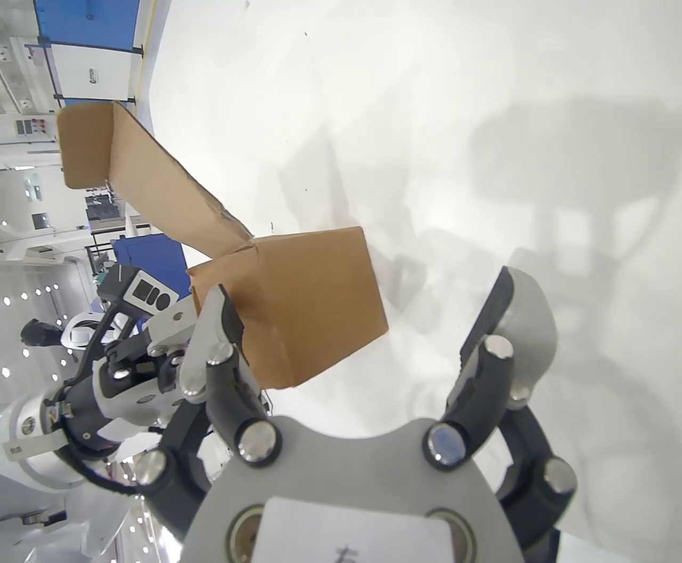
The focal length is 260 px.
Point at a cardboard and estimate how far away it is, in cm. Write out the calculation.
Location: (306, 299)
Edges: (113, 103), (354, 352)
Size in the image = sqrt((354 - 113)^2 + (352 - 103)^2) = 347 px
Actual size: about 17.5 cm
Depth = focal length * actual size / size in the image = 260 * 17.5 / 347 = 13.1 cm
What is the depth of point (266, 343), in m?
0.14
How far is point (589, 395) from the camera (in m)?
0.11
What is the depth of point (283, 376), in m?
0.14
